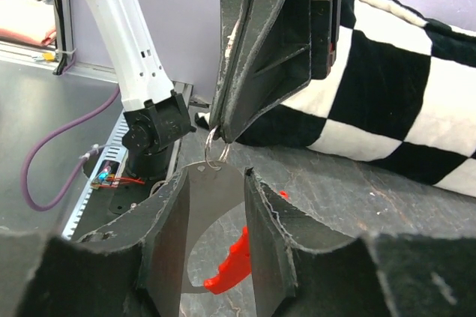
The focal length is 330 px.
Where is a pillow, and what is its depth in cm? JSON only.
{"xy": [421, 107], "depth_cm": 55.9}
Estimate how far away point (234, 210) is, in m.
0.523
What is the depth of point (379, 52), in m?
0.544
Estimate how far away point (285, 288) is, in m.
0.069
